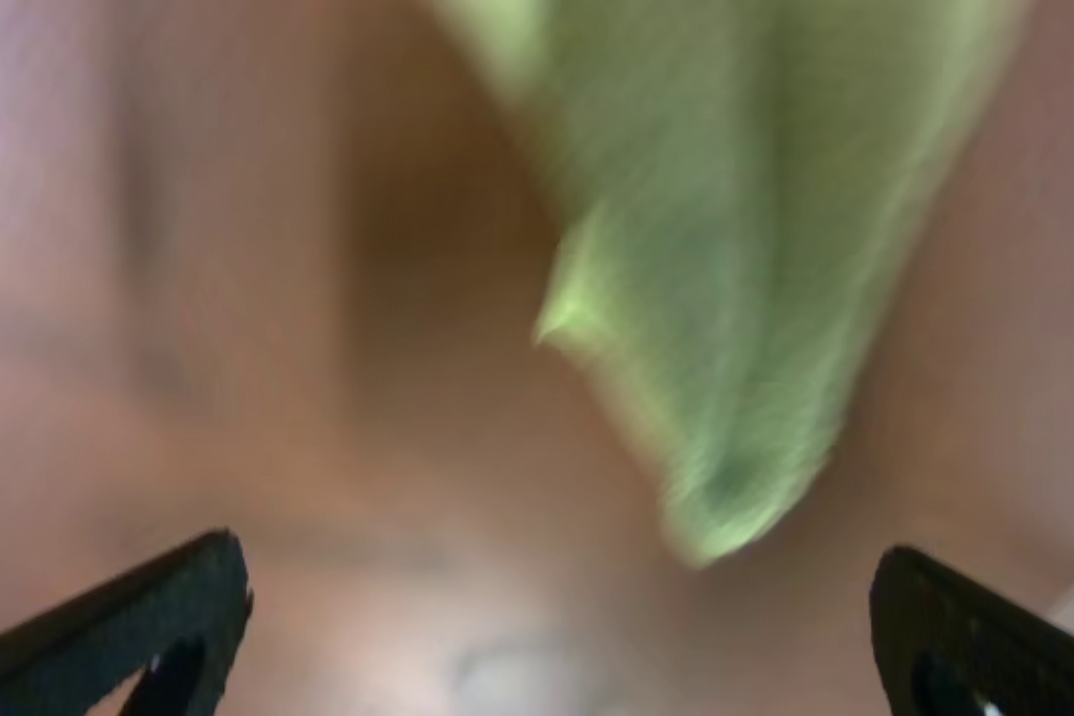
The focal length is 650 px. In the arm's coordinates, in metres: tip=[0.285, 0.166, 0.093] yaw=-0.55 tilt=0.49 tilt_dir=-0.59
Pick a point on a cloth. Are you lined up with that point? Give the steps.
Cloth: pixel (744, 128)
Where the gripper would land: (374, 332)
Gap right in the image ≈ 0.123 m
Gap up in the image ≈ 0.048 m
Image right, in the arm's axes = (cos(yaw), sin(yaw)) = (cos(-0.55), sin(-0.55)) = (0.853, -0.523)
Image up, in the arm's axes = (-sin(yaw), cos(yaw)) = (0.523, 0.853)
Move = gap right * image right + gap up * image up = 0.123 * (0.853, -0.523) + 0.048 * (0.523, 0.853) = (0.130, -0.023) m
New position = tip + move = (0.285, 0.166) + (0.130, -0.023) = (0.415, 0.143) m
Length of the move = sqrt(0.130^2 + (-0.023)^2) = 0.132 m
Lined up (within 0.02 m)? 0.132 >= 0.02, so no
